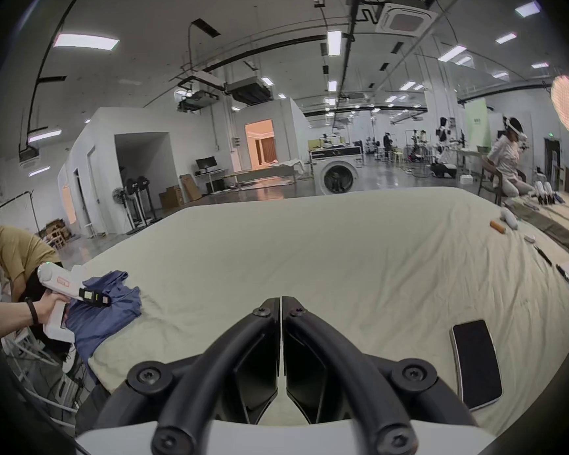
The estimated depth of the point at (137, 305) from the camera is 0.3 m.
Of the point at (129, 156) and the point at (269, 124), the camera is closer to the point at (129, 156).
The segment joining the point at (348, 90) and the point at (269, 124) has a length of 4.6 m.
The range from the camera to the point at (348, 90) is 7.1 m.
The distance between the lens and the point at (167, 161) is 4.8 m.
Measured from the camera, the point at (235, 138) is 6.6 m away.
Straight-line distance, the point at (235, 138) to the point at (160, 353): 7.6 m.
